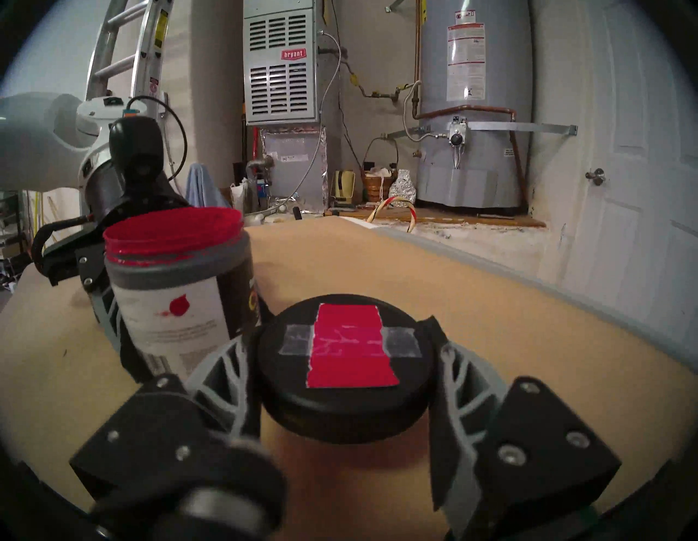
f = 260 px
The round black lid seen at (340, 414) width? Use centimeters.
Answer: approximately 6.1 cm
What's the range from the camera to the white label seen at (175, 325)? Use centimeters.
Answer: approximately 10.4 cm
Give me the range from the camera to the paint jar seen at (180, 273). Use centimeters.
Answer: approximately 9.8 cm
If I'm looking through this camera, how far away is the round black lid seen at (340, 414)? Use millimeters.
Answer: approximately 74 mm
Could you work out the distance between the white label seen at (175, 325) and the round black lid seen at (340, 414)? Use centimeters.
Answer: approximately 7.8 cm
